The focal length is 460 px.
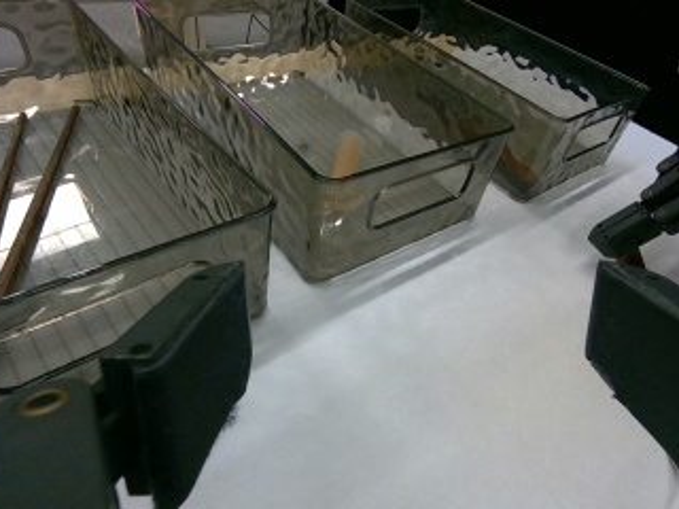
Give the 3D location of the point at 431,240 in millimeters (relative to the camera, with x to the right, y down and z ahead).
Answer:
(65, -10, 316)

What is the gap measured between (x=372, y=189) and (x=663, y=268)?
24.8cm

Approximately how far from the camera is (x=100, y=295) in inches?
6.80

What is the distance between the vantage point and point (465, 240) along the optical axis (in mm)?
322

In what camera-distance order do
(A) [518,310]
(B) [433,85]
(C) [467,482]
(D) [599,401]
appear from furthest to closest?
(B) [433,85]
(A) [518,310]
(D) [599,401]
(C) [467,482]

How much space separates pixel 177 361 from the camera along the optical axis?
69mm

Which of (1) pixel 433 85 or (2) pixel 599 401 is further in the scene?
(1) pixel 433 85

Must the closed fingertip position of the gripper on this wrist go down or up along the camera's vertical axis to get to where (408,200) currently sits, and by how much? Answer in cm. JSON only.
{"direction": "up", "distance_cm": 4.8}

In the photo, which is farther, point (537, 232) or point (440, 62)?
point (440, 62)

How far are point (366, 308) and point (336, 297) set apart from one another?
0.061 ft

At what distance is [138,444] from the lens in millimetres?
68

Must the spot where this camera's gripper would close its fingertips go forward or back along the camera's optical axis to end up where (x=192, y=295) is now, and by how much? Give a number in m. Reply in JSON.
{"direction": "back", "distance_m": 0.028}

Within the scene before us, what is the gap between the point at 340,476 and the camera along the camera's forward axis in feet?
0.65

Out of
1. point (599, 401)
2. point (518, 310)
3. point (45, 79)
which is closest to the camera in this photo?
point (599, 401)

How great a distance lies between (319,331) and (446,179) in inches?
6.87

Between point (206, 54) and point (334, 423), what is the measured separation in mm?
344

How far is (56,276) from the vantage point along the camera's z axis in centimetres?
25.5

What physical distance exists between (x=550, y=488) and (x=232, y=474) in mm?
143

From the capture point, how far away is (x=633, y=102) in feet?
1.23

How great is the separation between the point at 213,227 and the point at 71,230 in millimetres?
139

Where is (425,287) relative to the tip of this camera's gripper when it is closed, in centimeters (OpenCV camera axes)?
(3.3, 1.3, 17.2)

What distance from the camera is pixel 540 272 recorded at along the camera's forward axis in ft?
1.01

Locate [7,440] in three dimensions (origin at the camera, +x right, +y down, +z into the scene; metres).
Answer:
(-0.038, 0.022, 0.057)

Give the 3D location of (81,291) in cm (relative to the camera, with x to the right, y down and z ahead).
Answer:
(-8.7, 1.3, 16.5)

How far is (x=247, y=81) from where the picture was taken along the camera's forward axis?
17.55 inches

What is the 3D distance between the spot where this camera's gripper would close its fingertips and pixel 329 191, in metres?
0.12

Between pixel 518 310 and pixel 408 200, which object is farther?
pixel 408 200
